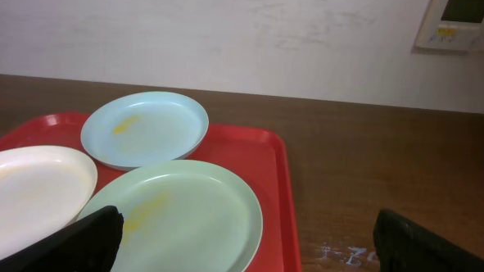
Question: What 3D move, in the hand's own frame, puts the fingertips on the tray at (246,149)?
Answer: 3 millimetres left, then 144 millimetres down, then 300 millimetres forward

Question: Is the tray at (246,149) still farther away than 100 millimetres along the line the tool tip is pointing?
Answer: yep

